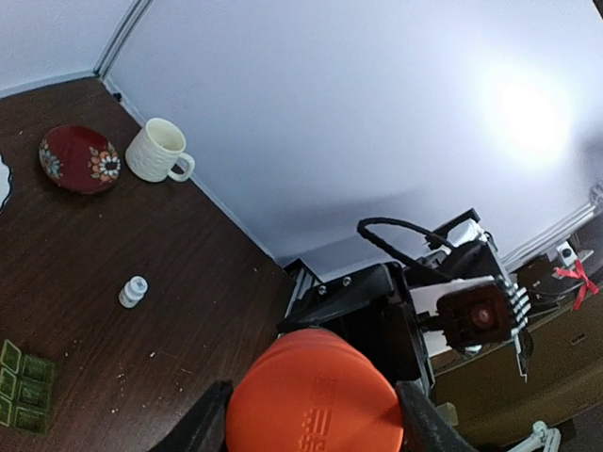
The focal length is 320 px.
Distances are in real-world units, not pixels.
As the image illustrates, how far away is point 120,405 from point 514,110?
82.5cm

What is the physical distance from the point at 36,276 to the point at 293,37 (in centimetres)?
59.3

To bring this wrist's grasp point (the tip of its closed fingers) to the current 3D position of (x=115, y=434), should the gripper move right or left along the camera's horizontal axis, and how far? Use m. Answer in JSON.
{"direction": "left", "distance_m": 0.237}

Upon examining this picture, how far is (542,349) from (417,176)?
2608 millimetres

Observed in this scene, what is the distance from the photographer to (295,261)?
79.4 centimetres

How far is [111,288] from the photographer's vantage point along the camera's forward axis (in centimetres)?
39.2

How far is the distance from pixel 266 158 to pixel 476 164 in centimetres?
45.0

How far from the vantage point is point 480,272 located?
0.239 metres

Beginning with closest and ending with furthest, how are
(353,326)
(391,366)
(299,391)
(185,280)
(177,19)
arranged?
(299,391) → (391,366) → (353,326) → (185,280) → (177,19)

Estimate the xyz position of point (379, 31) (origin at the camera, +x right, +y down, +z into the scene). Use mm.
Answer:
(130, -383, 502)

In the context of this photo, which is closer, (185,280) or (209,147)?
(185,280)

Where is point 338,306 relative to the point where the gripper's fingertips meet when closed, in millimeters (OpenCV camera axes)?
(15, -13, 81)

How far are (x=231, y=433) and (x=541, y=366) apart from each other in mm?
2972

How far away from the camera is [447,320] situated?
17.4cm

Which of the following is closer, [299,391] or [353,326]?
[299,391]

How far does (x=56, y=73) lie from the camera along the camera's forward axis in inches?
18.54

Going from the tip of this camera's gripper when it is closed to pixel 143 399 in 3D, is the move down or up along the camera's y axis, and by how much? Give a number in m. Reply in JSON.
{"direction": "down", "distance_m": 0.162}

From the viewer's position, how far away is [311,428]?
7.6cm

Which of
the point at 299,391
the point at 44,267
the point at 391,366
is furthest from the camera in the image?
the point at 44,267

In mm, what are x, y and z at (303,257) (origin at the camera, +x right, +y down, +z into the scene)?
(-15, 54, 793)

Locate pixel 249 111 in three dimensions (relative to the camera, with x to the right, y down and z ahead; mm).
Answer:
(-128, -262, 626)

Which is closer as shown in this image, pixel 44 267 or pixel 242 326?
pixel 44 267

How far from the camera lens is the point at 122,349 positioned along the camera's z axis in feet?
1.169

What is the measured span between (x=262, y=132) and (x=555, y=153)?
25.35 inches

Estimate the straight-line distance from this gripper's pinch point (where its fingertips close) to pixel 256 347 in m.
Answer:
0.483

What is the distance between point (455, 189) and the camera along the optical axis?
2.050ft

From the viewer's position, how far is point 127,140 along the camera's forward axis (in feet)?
1.839
